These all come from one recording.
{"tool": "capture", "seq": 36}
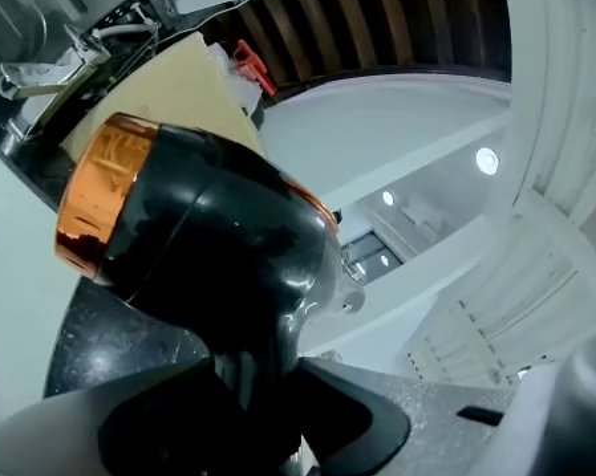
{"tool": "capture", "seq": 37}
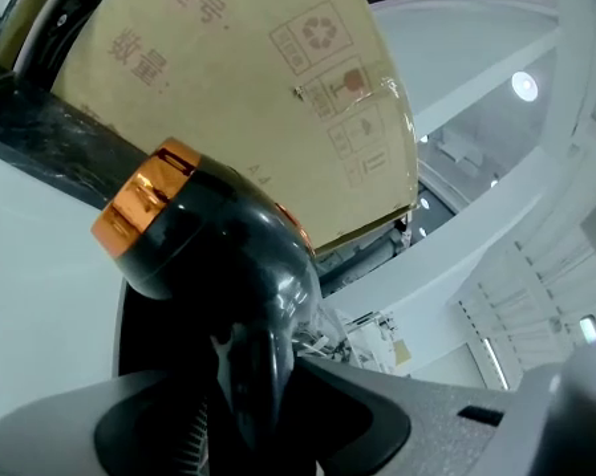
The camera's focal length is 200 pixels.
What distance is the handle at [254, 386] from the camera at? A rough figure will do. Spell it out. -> Seven centimetres.
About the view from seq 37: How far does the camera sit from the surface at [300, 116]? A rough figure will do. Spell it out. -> Twenty-two centimetres.
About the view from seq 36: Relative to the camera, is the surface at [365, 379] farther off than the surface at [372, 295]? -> No.
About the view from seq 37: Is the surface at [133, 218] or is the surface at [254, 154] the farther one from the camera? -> The surface at [254, 154].
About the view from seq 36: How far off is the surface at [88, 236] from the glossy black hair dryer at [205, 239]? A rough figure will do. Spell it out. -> Five centimetres.
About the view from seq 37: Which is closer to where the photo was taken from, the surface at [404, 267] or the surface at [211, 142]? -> The surface at [211, 142].
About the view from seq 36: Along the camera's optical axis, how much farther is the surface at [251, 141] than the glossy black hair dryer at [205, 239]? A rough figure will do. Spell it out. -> Twenty-four centimetres.
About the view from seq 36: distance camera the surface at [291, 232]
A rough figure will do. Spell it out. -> Nine centimetres.
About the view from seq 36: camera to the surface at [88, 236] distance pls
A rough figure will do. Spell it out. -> Five centimetres.
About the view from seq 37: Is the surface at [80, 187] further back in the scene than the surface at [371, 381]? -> Yes.
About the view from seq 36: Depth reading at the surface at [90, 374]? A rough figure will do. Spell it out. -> Eleven centimetres.
